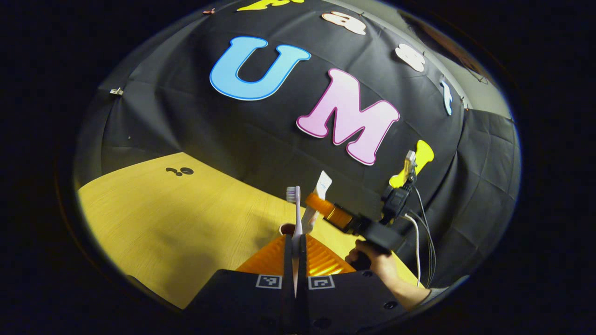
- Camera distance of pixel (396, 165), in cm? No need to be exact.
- roughly 54 cm
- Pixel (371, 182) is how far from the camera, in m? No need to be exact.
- roughly 0.59 m
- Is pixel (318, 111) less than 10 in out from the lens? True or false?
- false
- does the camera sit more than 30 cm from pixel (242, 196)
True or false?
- true
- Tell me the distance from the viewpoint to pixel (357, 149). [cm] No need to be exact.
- roughly 53 cm
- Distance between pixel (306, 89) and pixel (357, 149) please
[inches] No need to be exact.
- roughly 12 in
